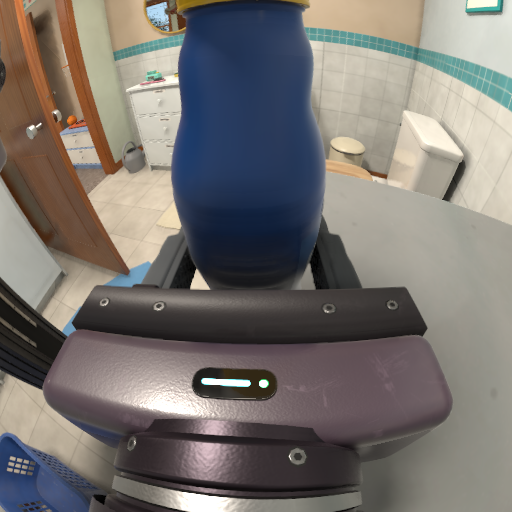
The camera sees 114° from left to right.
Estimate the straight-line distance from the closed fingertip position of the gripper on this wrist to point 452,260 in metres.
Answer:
0.332

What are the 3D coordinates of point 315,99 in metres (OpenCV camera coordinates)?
(0.433, -1.138, 1.597)

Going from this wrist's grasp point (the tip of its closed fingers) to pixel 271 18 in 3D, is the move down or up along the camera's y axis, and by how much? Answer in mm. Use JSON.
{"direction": "up", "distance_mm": 54}

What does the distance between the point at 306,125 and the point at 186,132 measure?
38mm

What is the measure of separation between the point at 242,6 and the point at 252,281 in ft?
0.323

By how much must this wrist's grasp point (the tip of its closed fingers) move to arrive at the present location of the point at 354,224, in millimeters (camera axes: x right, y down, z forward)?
(147, -27, 197)

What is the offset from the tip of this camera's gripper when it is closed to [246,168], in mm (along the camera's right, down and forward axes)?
(-2, -5, -93)

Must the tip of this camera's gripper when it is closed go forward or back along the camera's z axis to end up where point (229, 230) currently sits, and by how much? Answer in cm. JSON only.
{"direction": "back", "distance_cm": 8.3}

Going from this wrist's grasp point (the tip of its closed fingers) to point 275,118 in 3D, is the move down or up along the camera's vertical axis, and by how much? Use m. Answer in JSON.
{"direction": "up", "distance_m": 0.020}

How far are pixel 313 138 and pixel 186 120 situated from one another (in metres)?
0.042

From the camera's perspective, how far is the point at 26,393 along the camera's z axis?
85.5 centimetres

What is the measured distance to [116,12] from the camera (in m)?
1.245

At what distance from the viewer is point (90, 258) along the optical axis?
137.1cm

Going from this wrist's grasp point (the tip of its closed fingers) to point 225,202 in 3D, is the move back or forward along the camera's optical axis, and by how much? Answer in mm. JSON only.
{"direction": "back", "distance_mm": 89}

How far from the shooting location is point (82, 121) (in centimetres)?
202.3

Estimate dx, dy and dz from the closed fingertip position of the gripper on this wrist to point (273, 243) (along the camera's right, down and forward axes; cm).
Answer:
(0.7, 1.6, -7.9)

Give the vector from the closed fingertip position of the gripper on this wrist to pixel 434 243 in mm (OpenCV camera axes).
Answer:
(277, 1, 169)

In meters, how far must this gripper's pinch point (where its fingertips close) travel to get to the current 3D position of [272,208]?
0.088

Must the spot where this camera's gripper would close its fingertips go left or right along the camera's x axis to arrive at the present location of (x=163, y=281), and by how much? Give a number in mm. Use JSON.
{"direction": "left", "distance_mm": 38}

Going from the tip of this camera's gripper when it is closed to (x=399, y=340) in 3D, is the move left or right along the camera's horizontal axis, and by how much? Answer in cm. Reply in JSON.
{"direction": "right", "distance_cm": 3.9}
